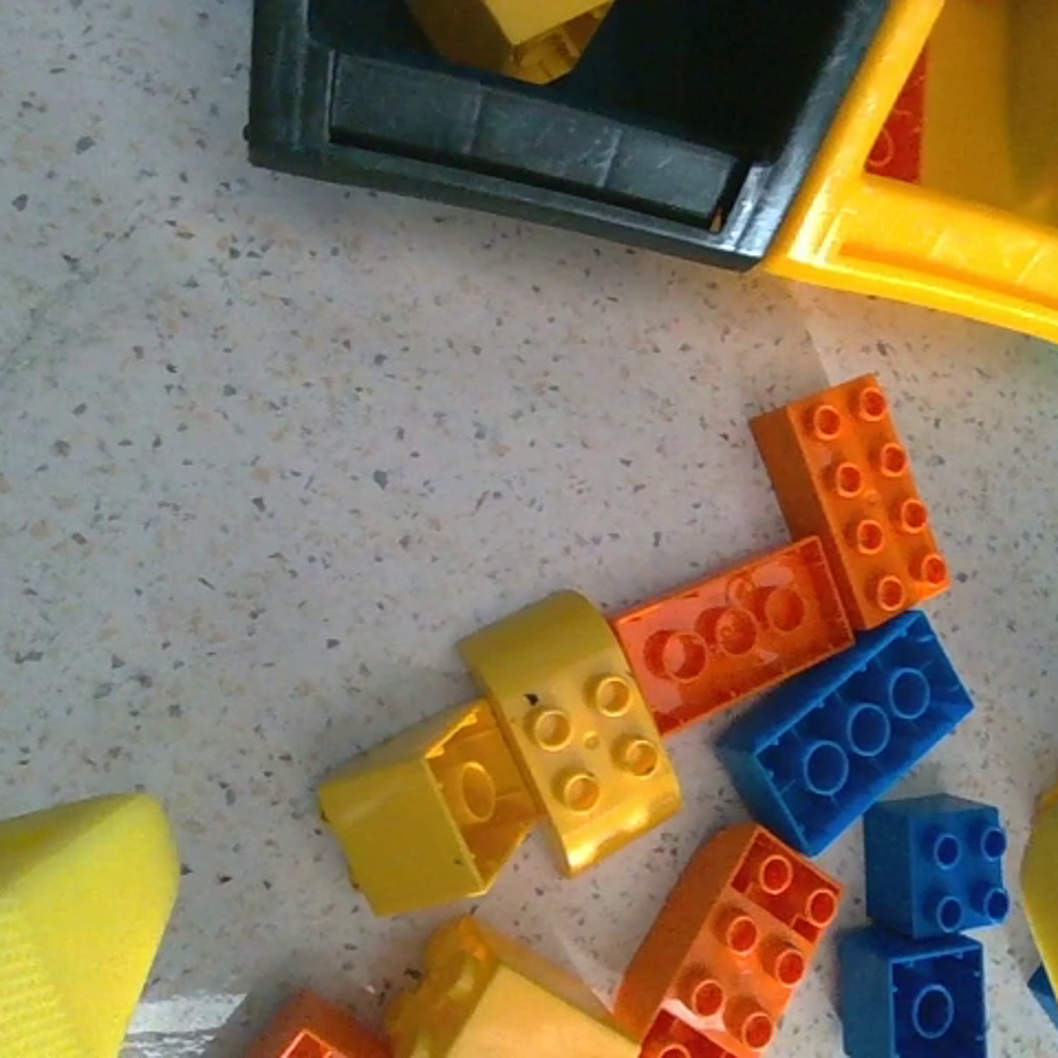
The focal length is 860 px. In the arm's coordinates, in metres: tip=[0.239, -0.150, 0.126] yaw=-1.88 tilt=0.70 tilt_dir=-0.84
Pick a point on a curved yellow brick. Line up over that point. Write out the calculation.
Curved yellow brick: at (574, 739)
Going straight down, the gripper lands at: (423, 741)
Gap right in the picture: about 0.036 m
Gap up in the picture: about -0.002 m
Picture right, in the arm's axes = (cos(yaw), sin(yaw)) = (cos(-1.88), sin(-1.88)) = (-0.304, -0.953)
Picture up, in the arm's axes = (-sin(yaw), cos(yaw)) = (0.953, -0.304)
Move = gap right * picture right + gap up * picture up = 0.036 * (-0.304, -0.953) + (-0.002) * (0.953, -0.304) = (-0.013, -0.034) m
Target = tip + move = (0.239, -0.150) + (-0.013, -0.034) = (0.226, -0.184) m
Distance to move = sqrt((-0.013)^2 + (-0.034)^2) = 0.036 m
Already lined up (within 0.02 m)? 0.036 >= 0.02, so no
